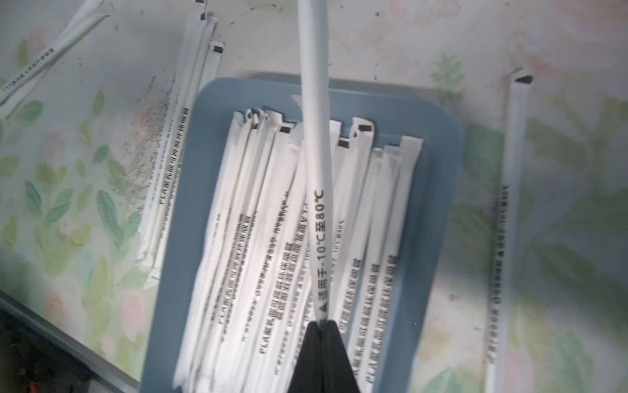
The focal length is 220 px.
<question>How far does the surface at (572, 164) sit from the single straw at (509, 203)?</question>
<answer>approx. 4.4 centimetres</answer>
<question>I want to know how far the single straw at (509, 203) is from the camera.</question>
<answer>approx. 15.3 centimetres</answer>
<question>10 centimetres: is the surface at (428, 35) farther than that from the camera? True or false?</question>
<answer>true</answer>
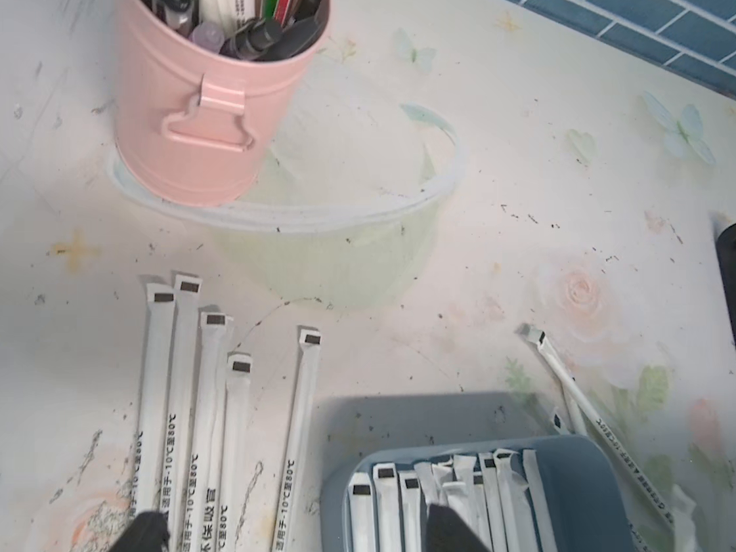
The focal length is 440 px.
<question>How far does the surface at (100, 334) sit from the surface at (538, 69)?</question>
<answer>approx. 48.1 centimetres</answer>
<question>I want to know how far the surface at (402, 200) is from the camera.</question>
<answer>approx. 34.2 centimetres</answer>
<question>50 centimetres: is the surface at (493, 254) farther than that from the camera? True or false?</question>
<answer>false</answer>
